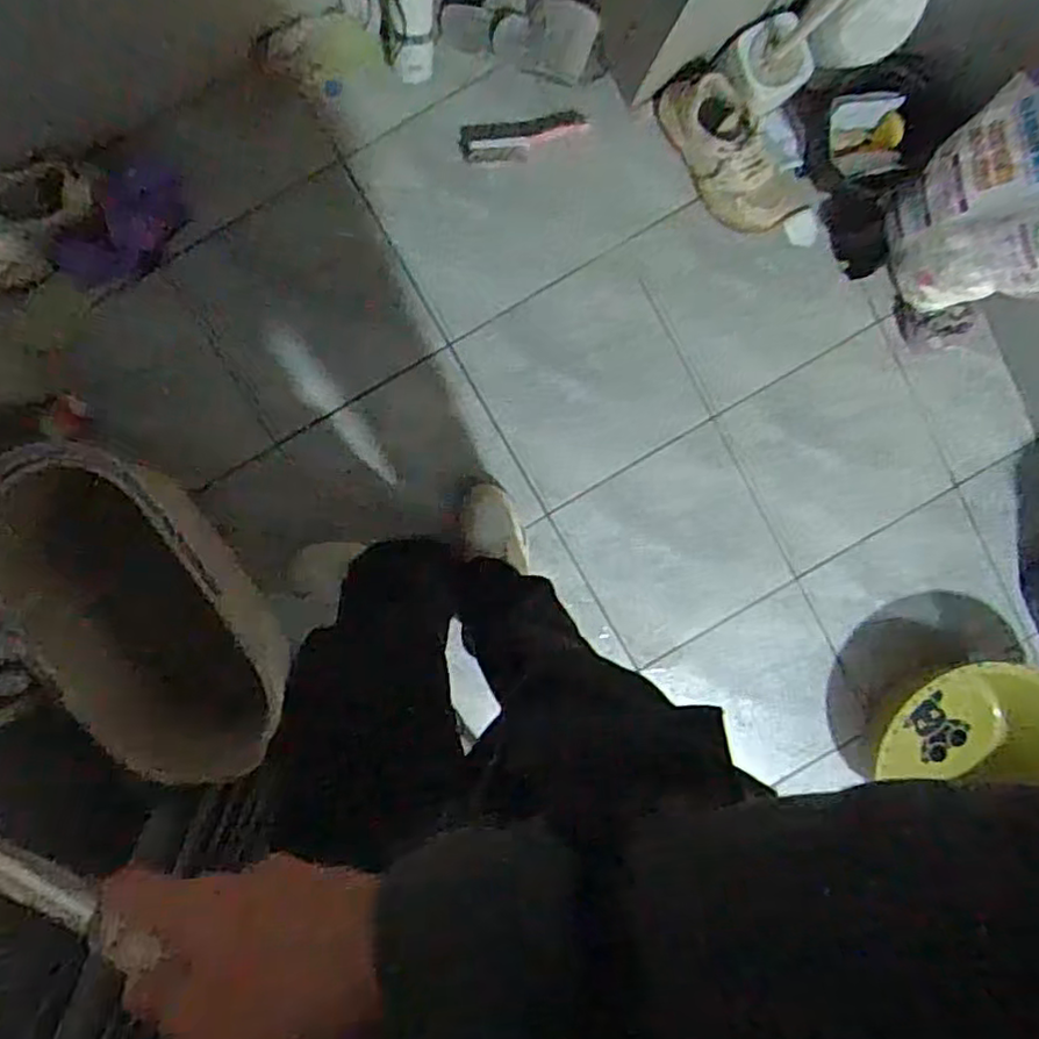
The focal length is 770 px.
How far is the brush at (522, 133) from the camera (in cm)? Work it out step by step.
Edges: (458, 145), (588, 125)
True size across the view ≈ 18.8 cm
Size in pixels = sqrt((588 - 458)^2 + (145 - 125)^2) = 132 px
Distance = focal length * true size / size in pixels = 770 * 18.8 / 132 = 109.7 cm
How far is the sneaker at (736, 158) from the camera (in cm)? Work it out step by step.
Edges: (676, 79), (803, 246)
True size across the view ≈ 29.6 cm
Size in pixels = sqrt((803 - 676)^2 + (246 - 79)^2) = 210 px
Distance = focal length * true size / size in pixels = 770 * 29.6 / 210 = 108.5 cm
